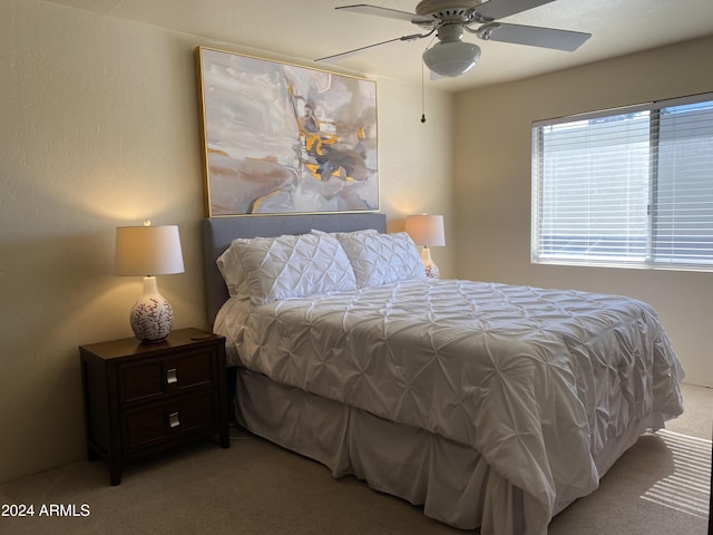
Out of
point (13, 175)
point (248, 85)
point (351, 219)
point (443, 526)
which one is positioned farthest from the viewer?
point (351, 219)

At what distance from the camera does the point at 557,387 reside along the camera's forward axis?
1943 mm

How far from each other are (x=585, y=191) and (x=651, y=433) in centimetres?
211

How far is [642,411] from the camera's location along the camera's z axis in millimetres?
2631

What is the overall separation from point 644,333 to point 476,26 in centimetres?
198

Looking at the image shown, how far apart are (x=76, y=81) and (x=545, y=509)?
303cm

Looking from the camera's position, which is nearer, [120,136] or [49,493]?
[49,493]

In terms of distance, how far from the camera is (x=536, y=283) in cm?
462

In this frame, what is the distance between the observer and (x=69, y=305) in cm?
282

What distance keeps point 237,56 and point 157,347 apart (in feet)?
6.37

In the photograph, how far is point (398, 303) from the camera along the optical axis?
2.87m

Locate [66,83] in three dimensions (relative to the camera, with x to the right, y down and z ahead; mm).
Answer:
(-1552, -986, 2762)

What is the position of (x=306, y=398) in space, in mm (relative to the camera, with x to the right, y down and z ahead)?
(-267, 706, 2785)

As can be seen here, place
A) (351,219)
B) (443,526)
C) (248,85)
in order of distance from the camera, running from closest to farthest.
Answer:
(443,526) < (248,85) < (351,219)

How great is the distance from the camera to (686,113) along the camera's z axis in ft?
12.2

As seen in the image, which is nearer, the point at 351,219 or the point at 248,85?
the point at 248,85

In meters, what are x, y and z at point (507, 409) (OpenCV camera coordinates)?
(0.54, 0.51, 1.86)

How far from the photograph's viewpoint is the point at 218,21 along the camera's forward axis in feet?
9.93

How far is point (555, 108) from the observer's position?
438cm

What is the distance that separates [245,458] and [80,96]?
2168 mm

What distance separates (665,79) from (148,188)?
3.67 m

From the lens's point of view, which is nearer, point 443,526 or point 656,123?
point 443,526

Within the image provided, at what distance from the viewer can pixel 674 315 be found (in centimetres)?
384
